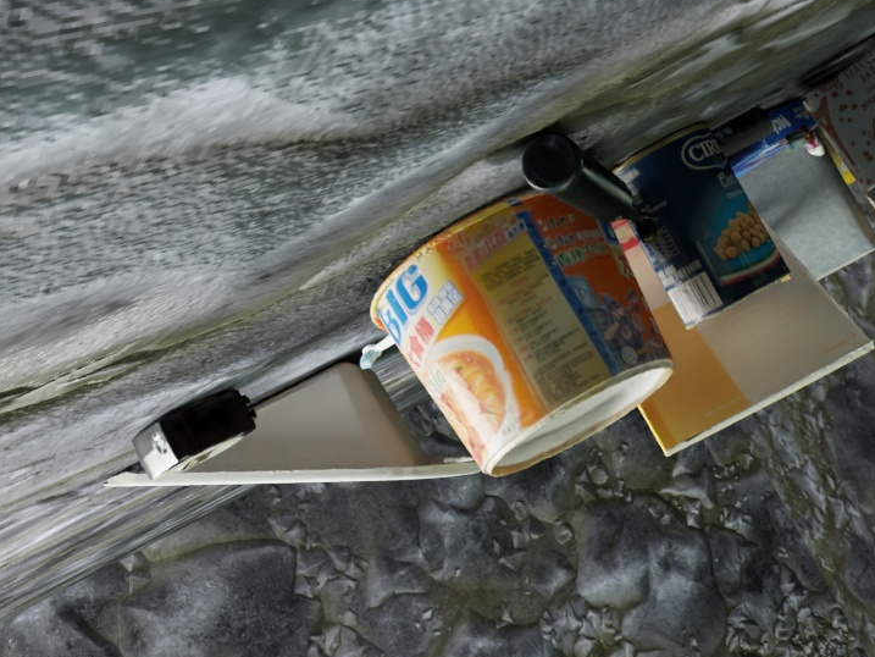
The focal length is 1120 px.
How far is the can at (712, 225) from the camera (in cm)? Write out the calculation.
Opposite edges: (651, 145), (740, 300)
Real size across the view ≈ 11.3 cm
Size in the image = √((740 − 651)² + (300 − 145)²) = 179 px
Distance = focal length × real size ÷ size in the image = 1120 × 11.3 ÷ 179 = 70.7 cm
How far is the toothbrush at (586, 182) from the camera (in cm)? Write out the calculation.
Opposite edges: (522, 153), (652, 221)
Real size across the view ≈ 7.5 cm
Size in the image = √((652 − 522)² + (221 − 153)²) = 147 px
Distance = focal length × real size ÷ size in the image = 1120 × 7.5 ÷ 147 = 57.1 cm
